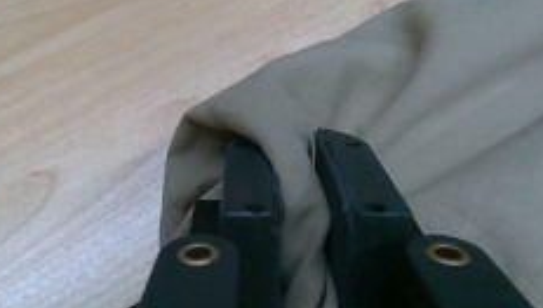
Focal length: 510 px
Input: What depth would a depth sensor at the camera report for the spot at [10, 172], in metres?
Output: 0.155 meters
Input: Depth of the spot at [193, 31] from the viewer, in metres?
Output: 0.184 meters
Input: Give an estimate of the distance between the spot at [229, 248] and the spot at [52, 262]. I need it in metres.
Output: 0.096 meters
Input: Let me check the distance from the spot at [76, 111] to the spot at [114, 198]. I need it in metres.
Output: 0.035 meters
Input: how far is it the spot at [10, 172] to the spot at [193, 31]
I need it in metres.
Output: 0.079 meters
